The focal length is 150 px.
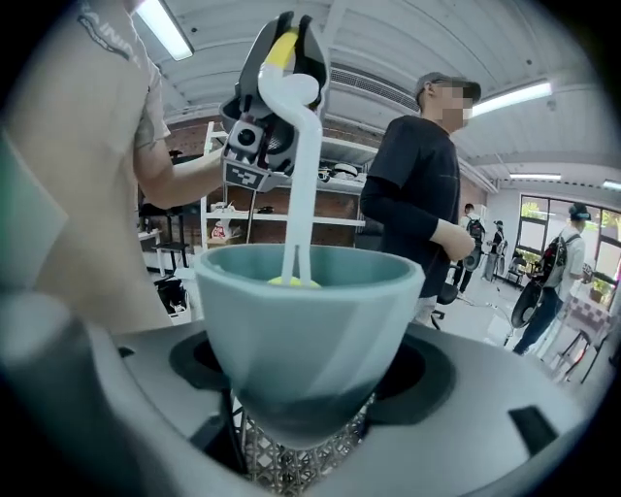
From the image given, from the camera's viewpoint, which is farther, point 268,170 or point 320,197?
point 320,197

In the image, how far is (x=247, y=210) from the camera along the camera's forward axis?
1.975 meters

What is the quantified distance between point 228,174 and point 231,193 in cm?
210.1

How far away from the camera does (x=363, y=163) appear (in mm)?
1914

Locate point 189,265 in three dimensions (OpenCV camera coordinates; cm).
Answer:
(-189.5, 31.5, 193.7)

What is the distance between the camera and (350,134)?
192.1 cm

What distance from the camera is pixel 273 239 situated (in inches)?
84.00

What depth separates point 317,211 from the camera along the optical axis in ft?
7.007

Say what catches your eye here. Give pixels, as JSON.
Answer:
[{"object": "yellow-and-white brush", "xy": [300, 165]}, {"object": "teal cup", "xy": [310, 320]}]

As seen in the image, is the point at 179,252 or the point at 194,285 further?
the point at 179,252

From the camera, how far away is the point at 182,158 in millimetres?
1240

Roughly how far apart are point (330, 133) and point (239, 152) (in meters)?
2.412

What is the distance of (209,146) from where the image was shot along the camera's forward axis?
1.143m

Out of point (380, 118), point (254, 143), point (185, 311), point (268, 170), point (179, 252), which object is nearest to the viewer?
point (254, 143)

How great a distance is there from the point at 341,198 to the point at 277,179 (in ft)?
7.018

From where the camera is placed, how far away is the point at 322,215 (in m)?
2.160

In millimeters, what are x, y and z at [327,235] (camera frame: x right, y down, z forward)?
(285, -160, 2241)

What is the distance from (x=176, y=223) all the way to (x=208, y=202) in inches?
25.55
